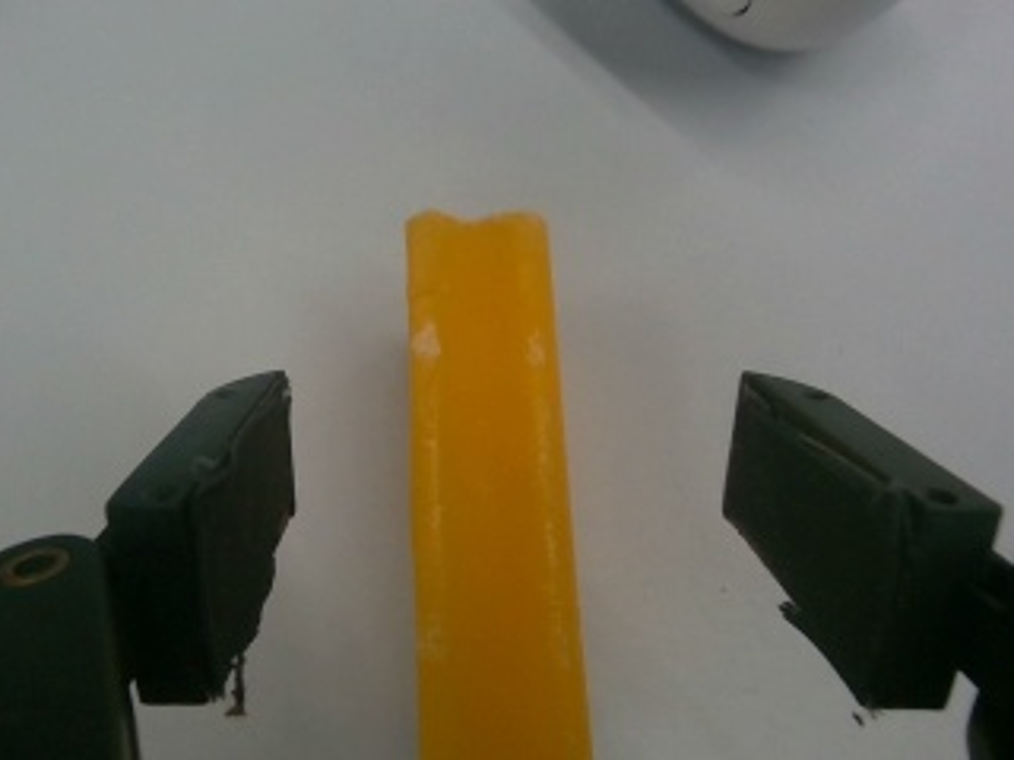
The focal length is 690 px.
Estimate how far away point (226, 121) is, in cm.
21.7
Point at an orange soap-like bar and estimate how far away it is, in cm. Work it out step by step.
Location: (492, 536)
Opposite edges: (414, 489), (566, 483)
Size in the image = √((566 − 414)² + (489 − 483)²) = 152 px
Physical size ≈ 2.7 cm
Depth = focal length × physical size ÷ size in the image = 690 × 2.7 ÷ 152 = 12.3 cm
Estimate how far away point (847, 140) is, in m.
0.215
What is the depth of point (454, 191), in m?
0.210
